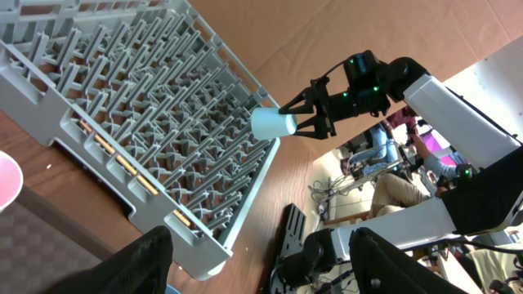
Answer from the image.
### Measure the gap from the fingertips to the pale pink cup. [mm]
304

